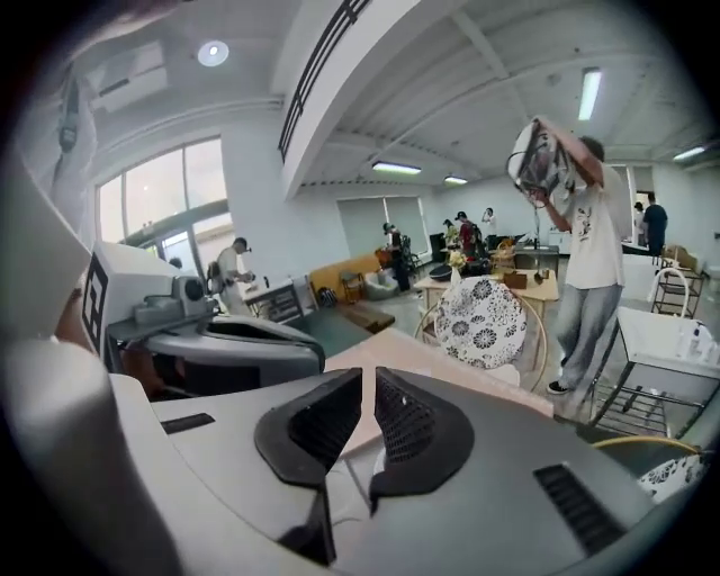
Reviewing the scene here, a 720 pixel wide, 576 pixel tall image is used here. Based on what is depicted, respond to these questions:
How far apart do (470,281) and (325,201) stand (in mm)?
3888

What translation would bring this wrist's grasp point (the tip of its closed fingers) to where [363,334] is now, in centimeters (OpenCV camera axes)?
(-1.2, 53.9, 191.7)

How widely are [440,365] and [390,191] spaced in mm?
5244

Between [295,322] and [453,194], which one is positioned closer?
[295,322]

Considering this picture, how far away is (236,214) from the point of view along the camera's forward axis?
2773mm

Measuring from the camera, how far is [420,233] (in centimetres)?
567.6

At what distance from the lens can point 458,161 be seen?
3.20 m

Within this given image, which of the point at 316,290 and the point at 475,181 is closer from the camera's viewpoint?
the point at 316,290

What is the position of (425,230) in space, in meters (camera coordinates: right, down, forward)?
(2.160, -2.017, 5.728)

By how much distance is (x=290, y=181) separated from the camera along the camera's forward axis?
2457 millimetres

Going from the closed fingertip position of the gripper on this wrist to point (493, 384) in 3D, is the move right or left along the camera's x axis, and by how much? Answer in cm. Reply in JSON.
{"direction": "right", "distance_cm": 31.9}

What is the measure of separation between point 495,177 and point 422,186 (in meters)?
2.44

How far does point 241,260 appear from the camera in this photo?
2952 millimetres

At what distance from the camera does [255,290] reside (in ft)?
7.17

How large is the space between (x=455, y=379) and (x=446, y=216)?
21.329ft

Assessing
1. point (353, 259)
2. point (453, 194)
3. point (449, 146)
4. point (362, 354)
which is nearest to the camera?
point (362, 354)

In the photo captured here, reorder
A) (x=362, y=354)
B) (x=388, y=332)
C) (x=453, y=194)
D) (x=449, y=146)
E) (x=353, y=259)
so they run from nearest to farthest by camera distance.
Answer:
1. (x=362, y=354)
2. (x=388, y=332)
3. (x=449, y=146)
4. (x=353, y=259)
5. (x=453, y=194)

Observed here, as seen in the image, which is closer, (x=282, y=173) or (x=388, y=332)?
(x=388, y=332)

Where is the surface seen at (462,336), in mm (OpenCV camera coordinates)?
(439, 229, 688)

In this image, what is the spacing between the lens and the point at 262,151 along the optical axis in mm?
2705

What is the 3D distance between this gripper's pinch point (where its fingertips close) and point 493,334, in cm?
74.3

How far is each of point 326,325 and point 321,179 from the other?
3.00m

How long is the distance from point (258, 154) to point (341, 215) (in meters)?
2.37

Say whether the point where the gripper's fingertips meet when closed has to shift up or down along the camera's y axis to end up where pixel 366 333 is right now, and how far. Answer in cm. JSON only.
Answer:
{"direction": "down", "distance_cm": 52.6}

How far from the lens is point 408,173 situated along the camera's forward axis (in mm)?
3817

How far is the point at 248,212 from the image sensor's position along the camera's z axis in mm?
2876

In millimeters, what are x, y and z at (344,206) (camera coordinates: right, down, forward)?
(-527, -2037, 4070)
